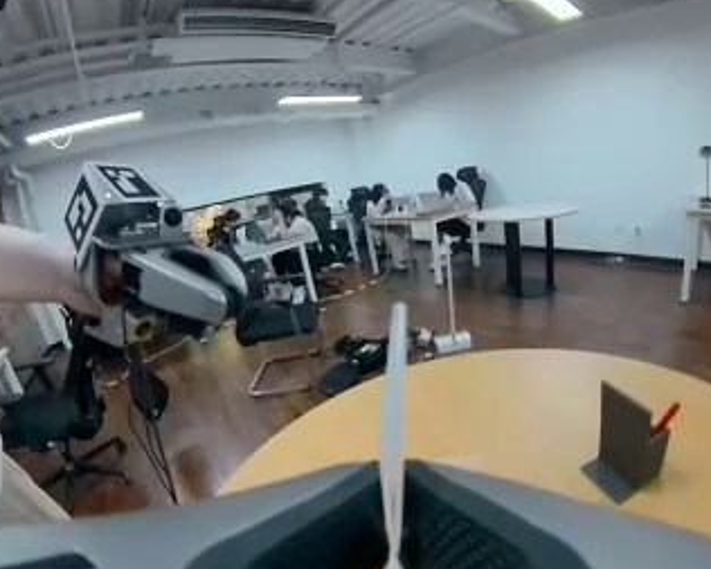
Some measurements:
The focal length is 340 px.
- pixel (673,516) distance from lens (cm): 27
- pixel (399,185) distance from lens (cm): 565
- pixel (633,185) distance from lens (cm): 273
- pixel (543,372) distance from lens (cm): 66
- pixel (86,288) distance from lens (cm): 27
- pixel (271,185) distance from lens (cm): 569
